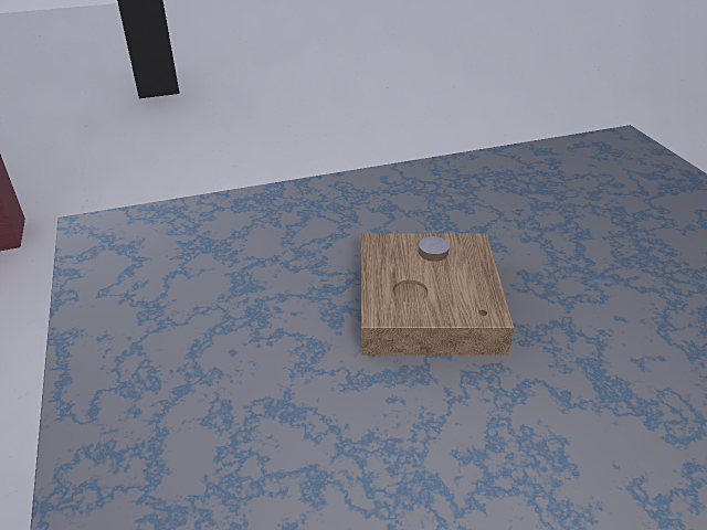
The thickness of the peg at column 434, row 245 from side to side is 42 mm.
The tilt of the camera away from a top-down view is 53°.
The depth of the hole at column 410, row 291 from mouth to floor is 6 mm.
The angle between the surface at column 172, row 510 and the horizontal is 0°.
